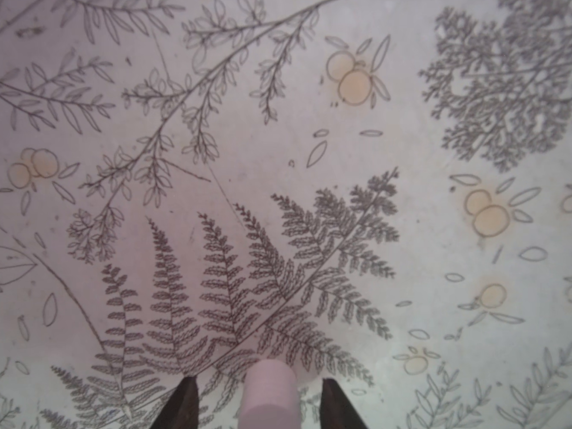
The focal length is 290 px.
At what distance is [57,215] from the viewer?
0.301 ft

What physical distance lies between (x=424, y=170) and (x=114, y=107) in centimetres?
9.9

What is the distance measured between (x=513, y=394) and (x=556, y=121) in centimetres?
8.5

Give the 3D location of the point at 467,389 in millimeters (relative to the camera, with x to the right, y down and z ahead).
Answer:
(63, 57, 102)

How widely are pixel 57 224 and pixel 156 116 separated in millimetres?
49

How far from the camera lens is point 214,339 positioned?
0.10 metres

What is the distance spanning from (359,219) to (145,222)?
0.07 m

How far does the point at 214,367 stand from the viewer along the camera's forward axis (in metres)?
0.10

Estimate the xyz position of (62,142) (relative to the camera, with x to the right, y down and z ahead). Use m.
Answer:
(-0.073, -0.022, 0.089)

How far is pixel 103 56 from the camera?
0.09m

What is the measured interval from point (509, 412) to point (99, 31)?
0.590 feet

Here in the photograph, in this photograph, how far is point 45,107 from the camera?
0.09m

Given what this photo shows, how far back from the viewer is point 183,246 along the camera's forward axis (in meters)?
0.09

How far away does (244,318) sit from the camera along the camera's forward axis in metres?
0.10

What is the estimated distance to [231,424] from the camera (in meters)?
0.10

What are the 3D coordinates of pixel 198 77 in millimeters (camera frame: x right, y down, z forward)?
(-27, -39, 87)

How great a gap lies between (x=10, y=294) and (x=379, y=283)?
5.10 inches

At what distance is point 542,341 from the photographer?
0.329ft
